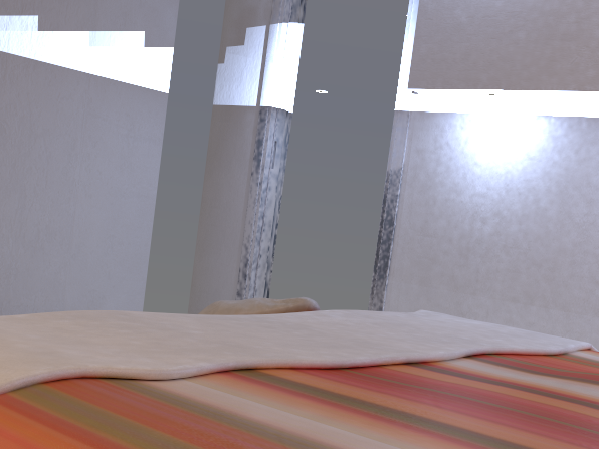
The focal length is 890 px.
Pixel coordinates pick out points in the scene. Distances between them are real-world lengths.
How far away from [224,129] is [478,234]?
1822mm

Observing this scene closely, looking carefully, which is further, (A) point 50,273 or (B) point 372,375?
(A) point 50,273

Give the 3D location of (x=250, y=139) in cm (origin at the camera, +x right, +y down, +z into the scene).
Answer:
(-27, -48, 507)

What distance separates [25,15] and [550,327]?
2.83 meters

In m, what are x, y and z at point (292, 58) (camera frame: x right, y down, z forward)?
(-0.03, -0.92, 5.03)

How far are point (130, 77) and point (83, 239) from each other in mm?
890

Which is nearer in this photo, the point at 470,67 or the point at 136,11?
the point at 470,67

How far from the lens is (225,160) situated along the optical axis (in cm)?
519

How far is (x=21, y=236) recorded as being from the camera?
4471mm

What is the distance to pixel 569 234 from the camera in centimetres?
372

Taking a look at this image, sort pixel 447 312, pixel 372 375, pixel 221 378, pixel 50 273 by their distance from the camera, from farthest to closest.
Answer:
pixel 50 273, pixel 447 312, pixel 372 375, pixel 221 378

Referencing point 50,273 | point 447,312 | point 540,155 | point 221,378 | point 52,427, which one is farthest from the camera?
point 50,273

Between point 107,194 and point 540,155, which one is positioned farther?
point 107,194

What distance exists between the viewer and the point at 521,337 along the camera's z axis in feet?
7.00

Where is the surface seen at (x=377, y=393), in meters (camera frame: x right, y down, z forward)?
(0.11, 0.24, 1.27)

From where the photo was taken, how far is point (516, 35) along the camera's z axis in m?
3.73

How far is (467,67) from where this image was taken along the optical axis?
153 inches

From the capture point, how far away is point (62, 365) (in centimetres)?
115

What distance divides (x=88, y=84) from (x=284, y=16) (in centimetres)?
112

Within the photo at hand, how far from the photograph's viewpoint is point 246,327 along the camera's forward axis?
5.63ft

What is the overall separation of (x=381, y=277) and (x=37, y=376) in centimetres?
334

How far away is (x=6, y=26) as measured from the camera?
4322mm

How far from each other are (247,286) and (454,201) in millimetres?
1403
